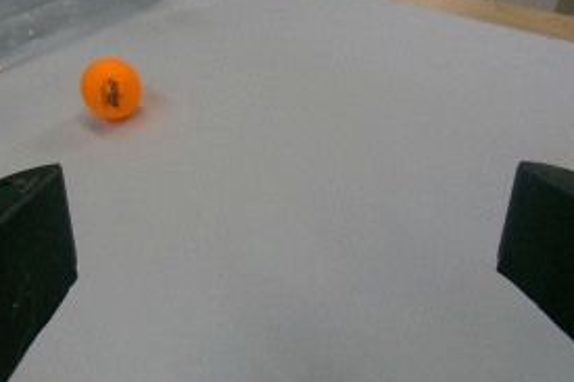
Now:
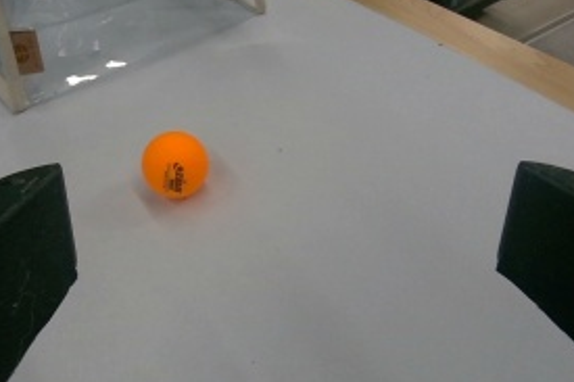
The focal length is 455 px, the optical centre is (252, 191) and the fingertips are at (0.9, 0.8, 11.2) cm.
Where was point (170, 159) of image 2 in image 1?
[104, 77]
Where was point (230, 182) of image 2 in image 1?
[166, 104]
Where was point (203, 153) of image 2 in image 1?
[135, 75]
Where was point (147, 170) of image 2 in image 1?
[86, 94]
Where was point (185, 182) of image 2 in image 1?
[121, 97]
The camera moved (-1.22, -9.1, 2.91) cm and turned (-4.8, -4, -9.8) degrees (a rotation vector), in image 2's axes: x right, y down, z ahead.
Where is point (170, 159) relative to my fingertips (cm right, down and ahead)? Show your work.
Same point in image 1: (104, 77)
Lens distortion: small
Corrected for the turn = (104, 77) rotated by (4.8, 4, 9.8) degrees = (160, 17)
Disparity in y = 17 - 159 = -142 px
Pixels from centre = 17 - 191 = -174 px
Depth = (focal length * move down - pixels from centre * move ahead) / disparity = (455 * (-9.1) - (-174) * 2.91) / (-142) = (-4140.5 - (-506.34)) / (-142) = -3634.16 / (-142) = 25.6 cm
Right of the camera = (x - centre x) * depth / focal length = (170 - 252) * 25.6 / 455 = -4.6 cm
Down from the camera = (y - centre y) * depth / focal length = (159 - 191) * 25.6 / 455 = -1.8 cm
From the fingertips = (right, down, depth) - fingertips = (-4.6, -1.8, 25.6) - (0.9, 0.8, 11.2) = (-5.5, -2.6, 14.4) cm
Between the fingers? no
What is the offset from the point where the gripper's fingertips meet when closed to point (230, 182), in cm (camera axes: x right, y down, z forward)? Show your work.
Same point in image 1: (166, 104)
Lens distortion: small
Corrected for the turn = (166, 104) rotated by (4.8, 4, 9.8) degrees = (216, 54)
Disparity in y = 54 - 182 = -128 px
Pixels from centre = 54 - 191 = -137 px
Depth = (focal length * move down - pixels from centre * move ahead) / disparity = (455 * (-9.1) - (-137) * 2.91) / (-128) = (-4140.5 - (-398.67)) / (-128) = -3741.83 / (-128) = 29.2 cm
Right of the camera = (x - centre x) * depth / focal length = (230 - 252) * 29.2 / 455 = -1.4 cm
Down from the camera = (y - centre y) * depth / focal length = (182 - 191) * 29.2 / 455 = -0.6 cm
From the fingertips = (right, down, depth) - fingertips = (-1.4, -0.6, 29.2) - (0.9, 0.8, 11.2) = (-2.3, -1.4, 18.0) cm
Between the fingers? no
